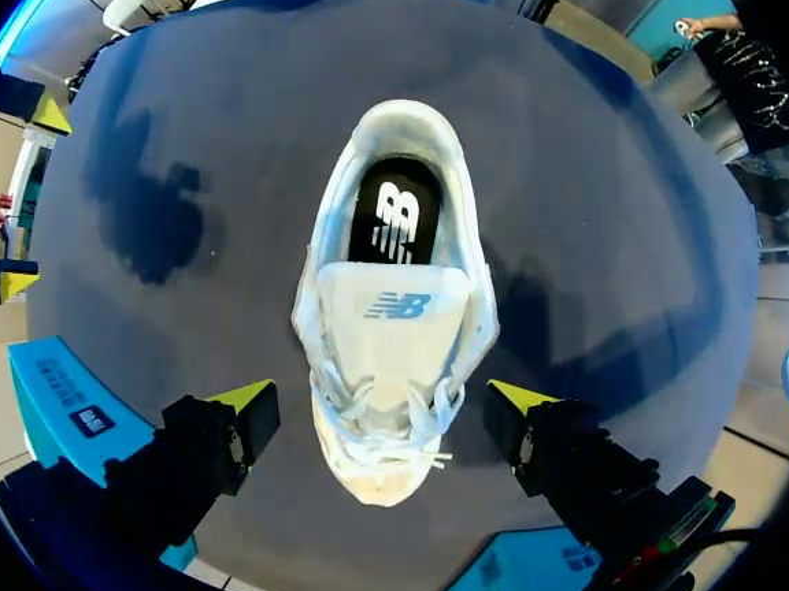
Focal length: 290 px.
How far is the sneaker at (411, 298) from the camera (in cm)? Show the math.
Actual span ≈ 9.8 cm
Endpoints: (293, 323), (492, 282)
Apparent span = √((492 − 293)² + (323 − 282)²) = 203 px
Distance = focal length × actual span ÷ apparent span = 290 × 9.8 ÷ 203 = 14.0 cm
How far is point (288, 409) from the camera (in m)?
0.238
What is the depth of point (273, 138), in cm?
24.2
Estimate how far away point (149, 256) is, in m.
0.248
